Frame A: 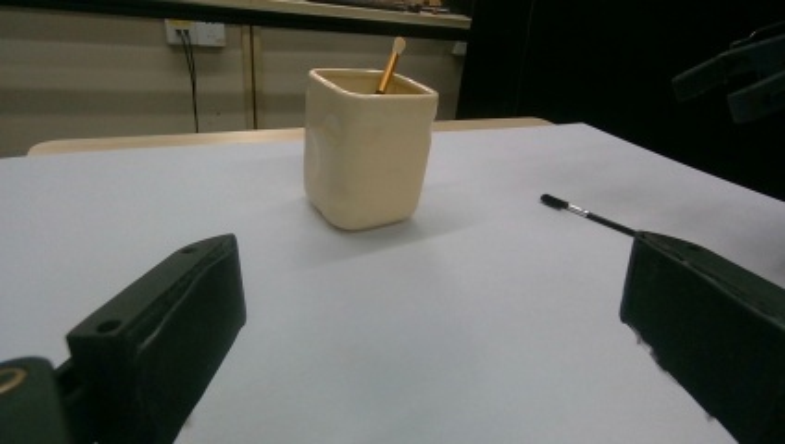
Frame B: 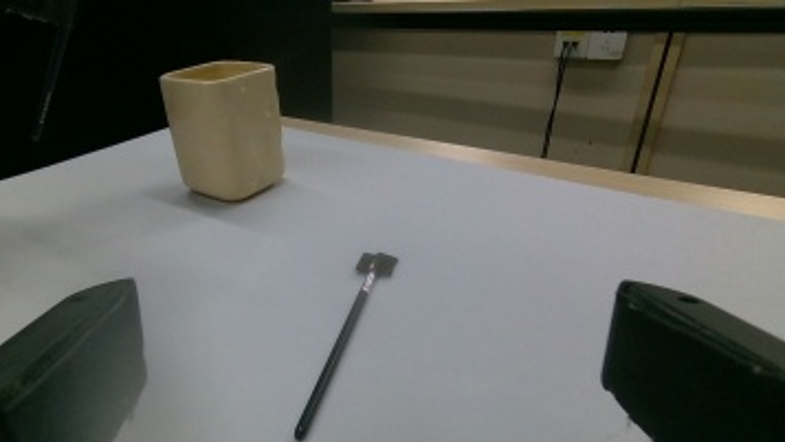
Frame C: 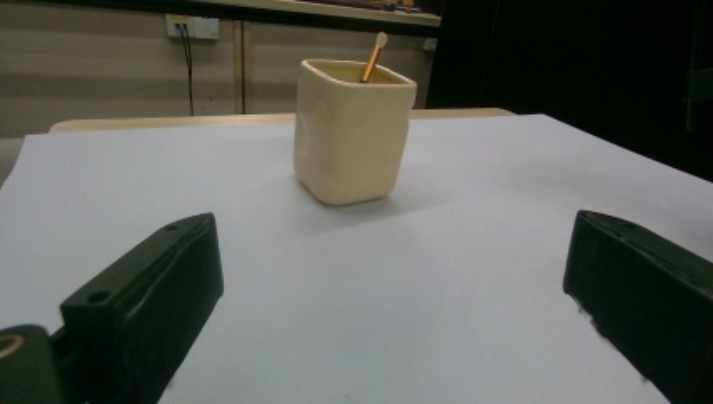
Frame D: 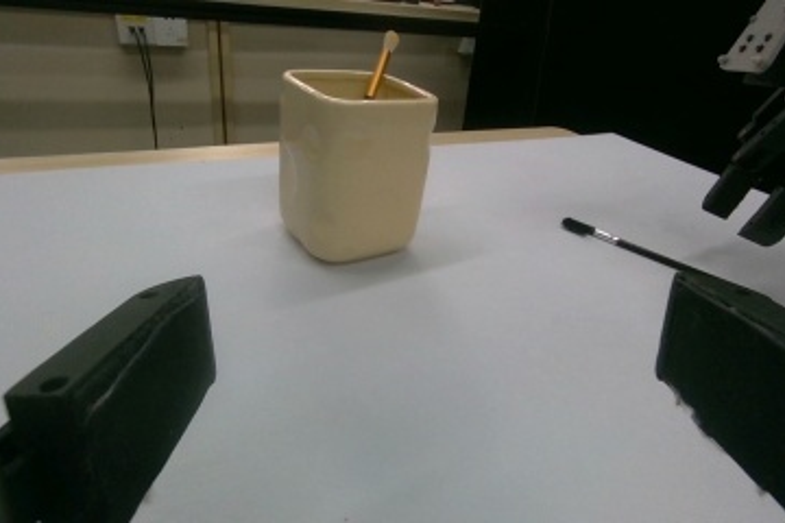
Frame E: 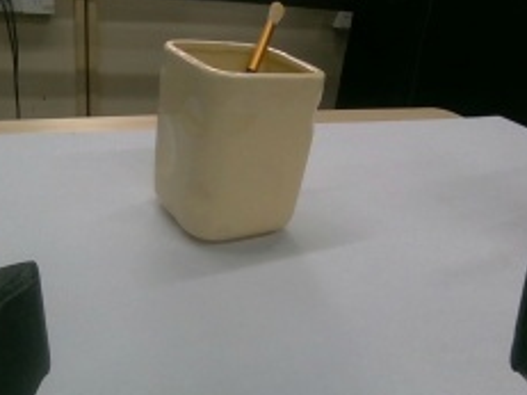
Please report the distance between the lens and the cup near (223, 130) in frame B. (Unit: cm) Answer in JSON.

{"estimate_cm": 40}

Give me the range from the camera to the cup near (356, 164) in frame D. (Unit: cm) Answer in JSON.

{"estimate_cm": 28}

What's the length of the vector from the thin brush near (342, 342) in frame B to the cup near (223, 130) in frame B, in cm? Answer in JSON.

{"estimate_cm": 23}

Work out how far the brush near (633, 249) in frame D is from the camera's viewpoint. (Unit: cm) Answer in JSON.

{"estimate_cm": 39}

